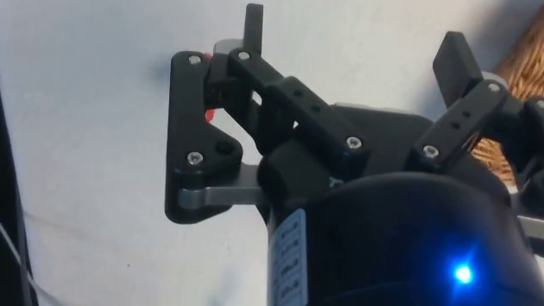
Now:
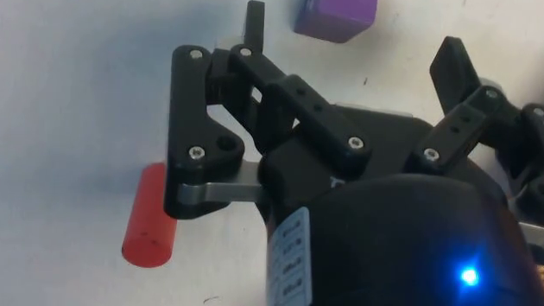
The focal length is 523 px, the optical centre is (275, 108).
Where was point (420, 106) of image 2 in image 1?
[406, 9]
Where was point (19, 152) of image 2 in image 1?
[98, 40]
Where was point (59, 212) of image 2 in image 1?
[123, 93]
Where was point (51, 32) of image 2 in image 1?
out of view
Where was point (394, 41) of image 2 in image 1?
out of view
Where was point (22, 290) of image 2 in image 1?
[87, 164]
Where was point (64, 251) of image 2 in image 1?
[124, 128]
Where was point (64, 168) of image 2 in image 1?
[130, 55]
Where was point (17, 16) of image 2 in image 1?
out of view
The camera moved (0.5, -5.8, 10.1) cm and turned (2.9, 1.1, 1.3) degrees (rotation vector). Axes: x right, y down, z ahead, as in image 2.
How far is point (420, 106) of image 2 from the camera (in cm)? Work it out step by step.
Same point in image 1: (406, 9)
Lens distortion: small
Corrected for the turn = (406, 9) rotated by (-2.9, -1.1, -1.3) degrees = (392, 34)
Parallax in y = 34 − 106 = -72 px
Pixels from centre = 34 − 108 = -74 px
Depth = (focal length × move down − pixels from centre × move ahead) / parallax = (523 × (-5.8) − (-74) × 10.1) / (-72) = (-3033.4 − (-747.4)) / (-72) = -2286 / (-72) = 31.8 cm
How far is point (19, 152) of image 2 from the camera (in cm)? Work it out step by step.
Same point in image 1: (98, 40)
Lens distortion: small
Corrected for the turn = (98, 40) rotated by (-2.9, -1.1, -1.3) degrees = (86, 71)
Parallax in y = 71 − 152 = -81 px
Pixels from centre = 71 − 108 = -37 px
Depth = (focal length × move down − pixels from centre × move ahead) / parallax = (523 × (-5.8) − (-37) × 10.1) / (-81) = (-3033.4 − (-373.7)) / (-81) = -2659.7 / (-81) = 32.8 cm
